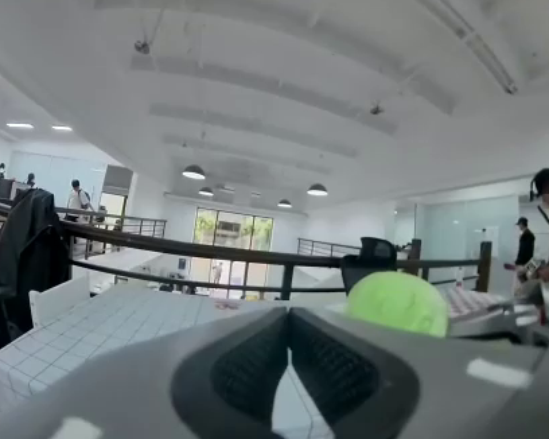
Relative to the camera, the spot at (257, 27) sits at a depth of 1.91 meters.
Relative to the camera, the spot at (178, 267) sits at a depth of 5.68 meters.
The spot at (354, 278) appears at a camera distance of 1.14 meters.
The spot at (183, 163) sits 5.56 meters from the camera.
The actual distance between the spot at (206, 272) and the spot at (289, 220) is close to 3.00 meters.
